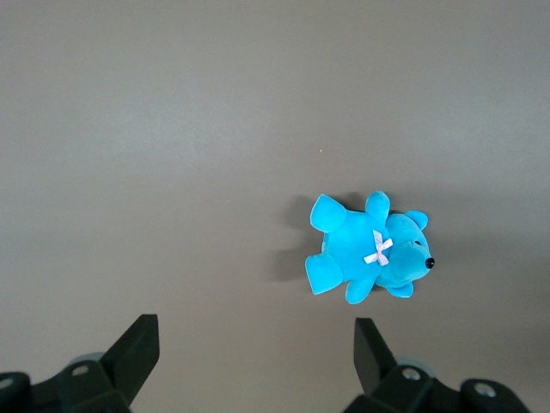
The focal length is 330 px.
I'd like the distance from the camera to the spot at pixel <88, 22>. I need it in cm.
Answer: 51.3 centimetres
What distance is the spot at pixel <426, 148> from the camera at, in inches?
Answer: 20.6 inches
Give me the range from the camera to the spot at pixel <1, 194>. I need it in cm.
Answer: 49.0 centimetres
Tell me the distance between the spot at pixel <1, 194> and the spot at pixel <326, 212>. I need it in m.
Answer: 0.480 metres
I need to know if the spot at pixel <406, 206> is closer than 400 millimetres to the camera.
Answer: no
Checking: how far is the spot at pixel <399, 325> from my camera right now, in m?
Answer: 0.570 metres
